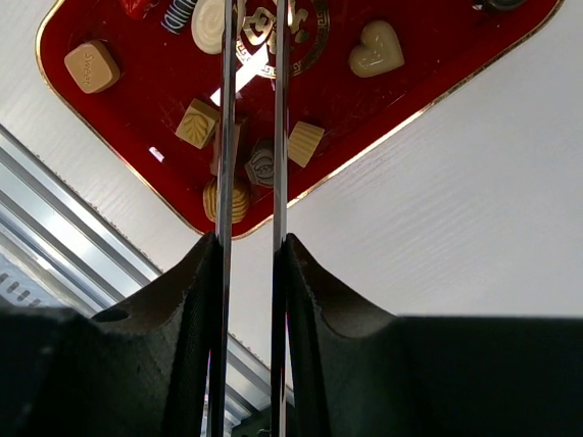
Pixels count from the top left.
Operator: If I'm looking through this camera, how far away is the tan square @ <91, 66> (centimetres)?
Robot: 22.7
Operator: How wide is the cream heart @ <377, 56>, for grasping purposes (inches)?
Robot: 1.0
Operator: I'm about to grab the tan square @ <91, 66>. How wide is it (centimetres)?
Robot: 2.5
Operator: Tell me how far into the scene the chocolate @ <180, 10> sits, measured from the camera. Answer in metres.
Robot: 0.211
